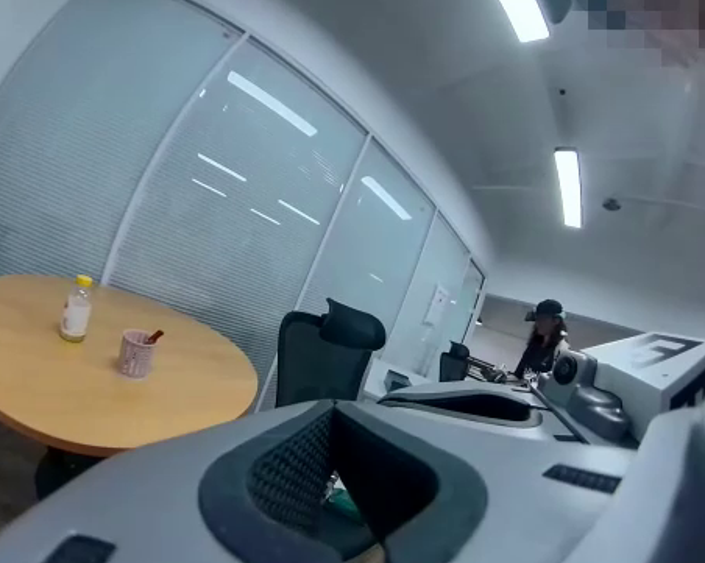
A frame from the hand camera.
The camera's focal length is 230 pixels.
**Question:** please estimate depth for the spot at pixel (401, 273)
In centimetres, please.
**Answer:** 225.1 cm or so.

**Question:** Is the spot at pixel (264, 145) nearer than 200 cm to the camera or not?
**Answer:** yes

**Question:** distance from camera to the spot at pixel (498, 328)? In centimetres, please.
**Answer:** Approximately 401.8 cm.

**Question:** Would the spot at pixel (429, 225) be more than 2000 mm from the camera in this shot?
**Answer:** yes

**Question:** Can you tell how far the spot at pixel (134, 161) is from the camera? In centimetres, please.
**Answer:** Around 83.3 cm.

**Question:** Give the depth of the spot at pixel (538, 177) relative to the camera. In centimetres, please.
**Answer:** It's 267.4 cm away.

